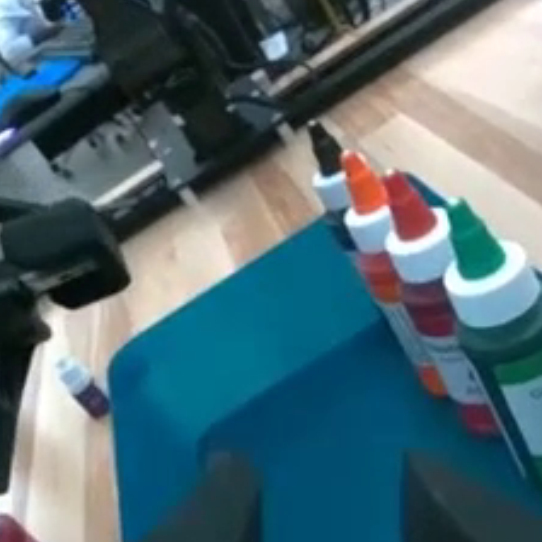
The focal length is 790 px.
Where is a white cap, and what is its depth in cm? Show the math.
Location: (492, 301)
Edge pixels: (452, 306), (531, 269)
Size in pixels = √((531 − 452)² + (306 − 269)²) = 87 px
True size ≈ 2.6 cm
Distance = focal length × true size / size in pixels = 790 × 2.6 / 87 = 23.6 cm
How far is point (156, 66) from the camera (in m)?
0.679
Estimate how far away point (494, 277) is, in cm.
24.5
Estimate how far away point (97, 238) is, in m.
0.322
